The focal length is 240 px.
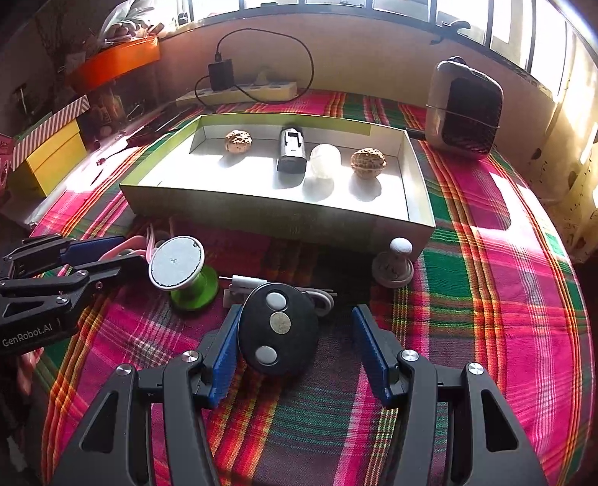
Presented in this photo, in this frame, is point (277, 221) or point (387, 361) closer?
point (387, 361)

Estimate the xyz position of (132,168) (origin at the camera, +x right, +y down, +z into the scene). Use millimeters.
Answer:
(-225, -104, 249)

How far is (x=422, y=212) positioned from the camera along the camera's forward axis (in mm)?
146

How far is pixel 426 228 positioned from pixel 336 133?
16.0cm

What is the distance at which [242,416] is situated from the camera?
90 mm

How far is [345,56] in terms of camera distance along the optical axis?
0.383 meters

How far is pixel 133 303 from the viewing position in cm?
12.7

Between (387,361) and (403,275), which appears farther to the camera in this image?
(403,275)

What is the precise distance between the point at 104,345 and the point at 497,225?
35.1 cm

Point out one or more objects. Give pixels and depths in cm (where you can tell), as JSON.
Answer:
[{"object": "black-fronted appliance", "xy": [467, 109], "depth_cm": 20.6}, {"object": "power strip", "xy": [238, 92], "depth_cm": 38.0}, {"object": "black oval fob", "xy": [278, 331], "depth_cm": 10.1}, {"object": "white knob", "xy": [393, 268], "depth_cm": 12.7}, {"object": "white cable plug", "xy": [245, 285]}, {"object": "clear cap", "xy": [325, 159]}]

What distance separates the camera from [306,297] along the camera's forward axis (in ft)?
0.370

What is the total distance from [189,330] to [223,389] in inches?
2.34

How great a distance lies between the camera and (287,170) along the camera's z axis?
0.686 ft

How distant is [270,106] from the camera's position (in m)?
0.359

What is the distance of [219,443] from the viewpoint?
3.10 inches

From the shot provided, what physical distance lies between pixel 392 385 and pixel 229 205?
0.439 feet

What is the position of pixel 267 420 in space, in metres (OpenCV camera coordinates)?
(-0.015, 0.085, 0.089)
